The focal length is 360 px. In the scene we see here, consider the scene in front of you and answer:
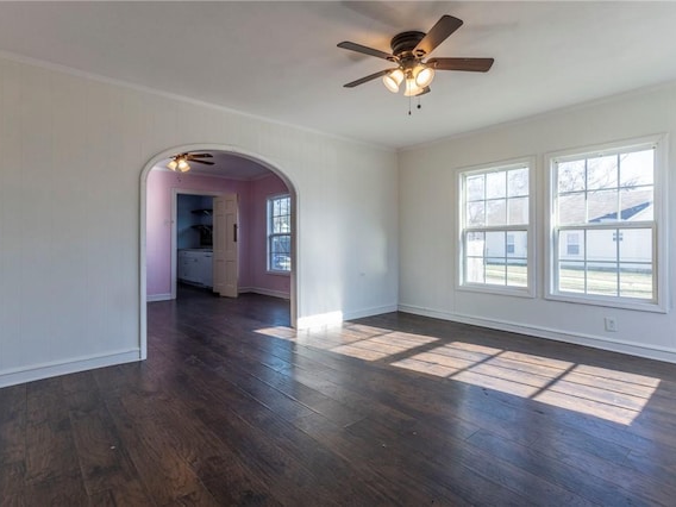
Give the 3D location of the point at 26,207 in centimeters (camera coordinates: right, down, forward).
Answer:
(-259, -38, 299)

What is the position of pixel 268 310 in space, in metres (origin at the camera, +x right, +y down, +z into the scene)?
(-1.21, 0.98, 6.23)

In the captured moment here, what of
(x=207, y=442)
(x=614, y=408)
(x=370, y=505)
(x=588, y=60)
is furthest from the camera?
(x=588, y=60)

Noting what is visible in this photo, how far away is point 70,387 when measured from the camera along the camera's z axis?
114 inches

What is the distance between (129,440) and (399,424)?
1.65 metres

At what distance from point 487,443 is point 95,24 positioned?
12.4 feet

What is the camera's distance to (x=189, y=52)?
2889 mm

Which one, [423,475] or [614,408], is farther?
[614,408]

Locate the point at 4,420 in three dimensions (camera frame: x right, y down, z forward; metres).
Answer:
(-2.21, 1.11, 2.37)

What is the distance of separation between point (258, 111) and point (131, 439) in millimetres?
3471

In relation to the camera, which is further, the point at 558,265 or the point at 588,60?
the point at 558,265

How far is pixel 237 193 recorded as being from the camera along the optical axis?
828 centimetres

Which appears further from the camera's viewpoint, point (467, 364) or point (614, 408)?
point (467, 364)

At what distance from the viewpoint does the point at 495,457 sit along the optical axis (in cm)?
197

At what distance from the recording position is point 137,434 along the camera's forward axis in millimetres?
2197

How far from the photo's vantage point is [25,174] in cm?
297

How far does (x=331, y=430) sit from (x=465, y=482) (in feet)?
2.72

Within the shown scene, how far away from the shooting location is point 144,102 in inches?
140

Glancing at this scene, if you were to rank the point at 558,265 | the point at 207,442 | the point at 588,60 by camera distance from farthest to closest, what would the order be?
the point at 558,265 > the point at 588,60 > the point at 207,442

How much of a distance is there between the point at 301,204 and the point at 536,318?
131 inches

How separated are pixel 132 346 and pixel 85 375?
0.45 meters

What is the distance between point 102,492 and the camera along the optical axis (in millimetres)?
1701

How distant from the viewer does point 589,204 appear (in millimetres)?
4052
